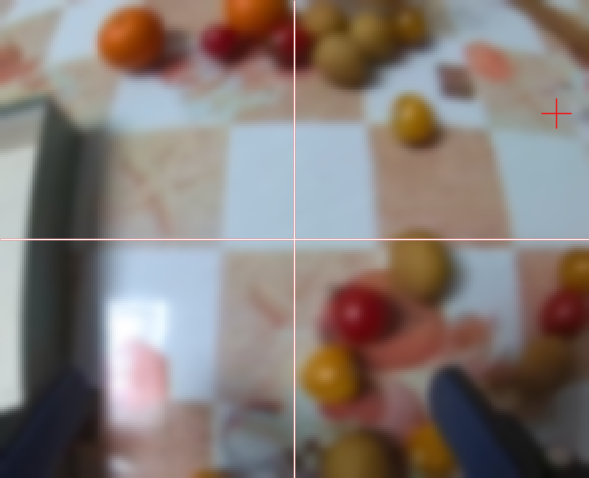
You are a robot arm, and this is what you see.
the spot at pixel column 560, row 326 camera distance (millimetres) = 144
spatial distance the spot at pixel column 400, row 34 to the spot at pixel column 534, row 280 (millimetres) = 140
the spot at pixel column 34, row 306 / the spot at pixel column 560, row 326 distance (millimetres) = 209
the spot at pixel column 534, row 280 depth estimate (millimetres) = 159
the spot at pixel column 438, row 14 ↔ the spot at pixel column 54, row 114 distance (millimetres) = 222
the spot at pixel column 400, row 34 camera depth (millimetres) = 195
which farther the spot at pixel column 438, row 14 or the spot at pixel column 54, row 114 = spot at pixel column 438, row 14
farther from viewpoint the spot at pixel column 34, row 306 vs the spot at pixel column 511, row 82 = spot at pixel column 511, row 82
